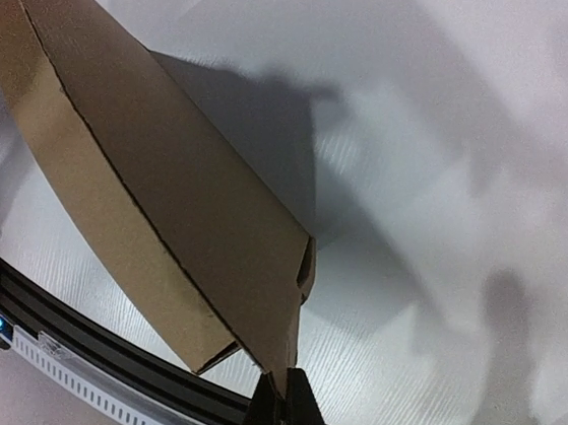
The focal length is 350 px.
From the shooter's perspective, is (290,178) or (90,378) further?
(90,378)

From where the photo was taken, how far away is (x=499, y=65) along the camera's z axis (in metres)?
0.268

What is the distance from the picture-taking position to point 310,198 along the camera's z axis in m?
0.301

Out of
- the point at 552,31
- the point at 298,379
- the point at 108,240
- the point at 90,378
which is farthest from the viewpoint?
the point at 90,378

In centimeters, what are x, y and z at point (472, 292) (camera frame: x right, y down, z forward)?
(17.7, 7.6, 28.8)

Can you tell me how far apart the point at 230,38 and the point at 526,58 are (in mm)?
296

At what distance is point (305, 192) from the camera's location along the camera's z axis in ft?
0.989

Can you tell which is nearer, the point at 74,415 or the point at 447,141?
the point at 447,141

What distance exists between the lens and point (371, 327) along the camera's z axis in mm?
303

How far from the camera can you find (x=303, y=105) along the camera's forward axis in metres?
0.296

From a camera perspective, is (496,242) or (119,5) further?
(119,5)

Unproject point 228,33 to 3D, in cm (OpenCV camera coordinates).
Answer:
(-5.4, -17.1, 30.1)

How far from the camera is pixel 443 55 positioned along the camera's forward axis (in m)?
0.276

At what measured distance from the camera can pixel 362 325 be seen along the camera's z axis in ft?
0.996

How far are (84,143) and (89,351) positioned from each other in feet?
1.072

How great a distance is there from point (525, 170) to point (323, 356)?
262 mm

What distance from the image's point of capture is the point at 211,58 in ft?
0.999

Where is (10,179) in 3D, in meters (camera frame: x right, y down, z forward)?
(-0.351, -0.041, 0.350)

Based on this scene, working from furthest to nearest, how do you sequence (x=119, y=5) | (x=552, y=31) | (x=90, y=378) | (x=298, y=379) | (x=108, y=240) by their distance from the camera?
1. (x=90, y=378)
2. (x=119, y=5)
3. (x=552, y=31)
4. (x=108, y=240)
5. (x=298, y=379)

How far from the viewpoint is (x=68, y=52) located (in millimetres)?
109

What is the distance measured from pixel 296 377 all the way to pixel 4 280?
0.480 metres

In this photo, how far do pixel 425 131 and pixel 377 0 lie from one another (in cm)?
13.5

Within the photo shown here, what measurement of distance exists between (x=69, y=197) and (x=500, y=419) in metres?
0.441
